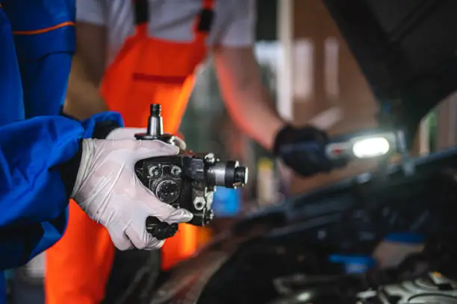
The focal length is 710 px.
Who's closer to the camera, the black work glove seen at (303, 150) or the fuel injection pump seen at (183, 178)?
The fuel injection pump.

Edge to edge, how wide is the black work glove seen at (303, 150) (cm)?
~11.9 centimetres.

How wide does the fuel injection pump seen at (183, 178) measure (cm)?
~12.7 centimetres.

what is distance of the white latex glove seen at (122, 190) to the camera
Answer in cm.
~84.8 centimetres.

